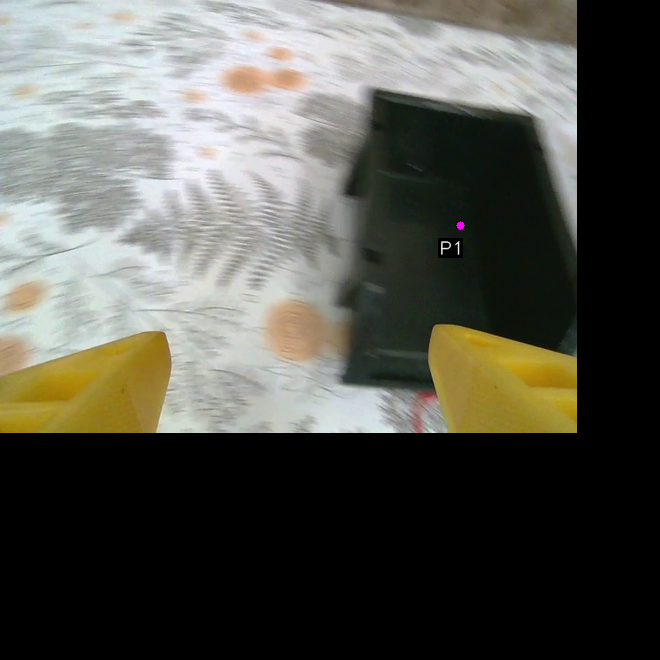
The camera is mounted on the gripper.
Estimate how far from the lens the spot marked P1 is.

28.0 cm

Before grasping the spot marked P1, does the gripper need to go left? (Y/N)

N

